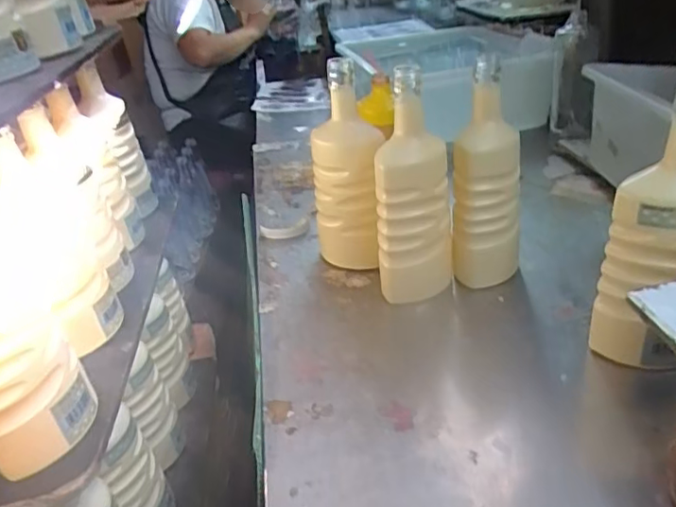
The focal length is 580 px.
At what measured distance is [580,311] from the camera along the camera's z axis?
0.620 meters

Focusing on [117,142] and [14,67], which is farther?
[117,142]

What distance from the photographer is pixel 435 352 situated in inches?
23.21

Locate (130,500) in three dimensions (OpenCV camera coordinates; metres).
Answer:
(-0.233, 0.278, 0.653)

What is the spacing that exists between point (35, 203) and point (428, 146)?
384 mm

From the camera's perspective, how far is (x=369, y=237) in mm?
728

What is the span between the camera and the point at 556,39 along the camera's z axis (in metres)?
0.908

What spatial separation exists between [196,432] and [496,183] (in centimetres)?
57.9

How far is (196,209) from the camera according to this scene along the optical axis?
1.422 meters

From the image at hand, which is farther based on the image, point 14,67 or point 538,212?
point 538,212

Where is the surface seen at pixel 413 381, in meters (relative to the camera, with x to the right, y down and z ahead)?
(0.073, 0.123, 0.553)

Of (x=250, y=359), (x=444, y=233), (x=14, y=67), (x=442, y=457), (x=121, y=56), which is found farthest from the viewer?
(x=121, y=56)

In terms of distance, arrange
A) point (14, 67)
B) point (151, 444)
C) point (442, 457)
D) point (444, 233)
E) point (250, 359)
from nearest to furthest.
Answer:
point (442, 457), point (14, 67), point (444, 233), point (151, 444), point (250, 359)

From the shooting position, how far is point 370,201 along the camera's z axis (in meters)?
0.694

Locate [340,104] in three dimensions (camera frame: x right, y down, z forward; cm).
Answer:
(0.3, -16.6, 64.2)

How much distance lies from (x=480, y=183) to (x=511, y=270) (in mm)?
132

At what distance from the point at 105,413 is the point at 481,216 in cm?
42.7

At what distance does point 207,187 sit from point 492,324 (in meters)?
0.969

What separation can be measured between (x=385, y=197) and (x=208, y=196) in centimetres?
90.6

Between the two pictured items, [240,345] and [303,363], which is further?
[240,345]

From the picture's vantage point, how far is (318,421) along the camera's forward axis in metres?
0.521

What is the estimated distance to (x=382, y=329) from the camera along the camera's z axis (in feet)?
2.074

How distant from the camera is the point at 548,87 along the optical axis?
1069mm
